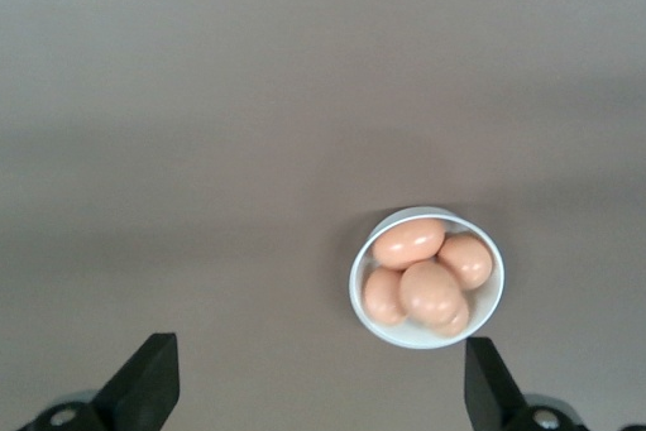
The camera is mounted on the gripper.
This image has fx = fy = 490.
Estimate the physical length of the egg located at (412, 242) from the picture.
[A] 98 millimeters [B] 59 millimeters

B

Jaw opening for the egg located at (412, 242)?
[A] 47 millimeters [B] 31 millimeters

B

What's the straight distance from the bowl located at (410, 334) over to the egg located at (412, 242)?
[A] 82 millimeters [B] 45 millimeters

A

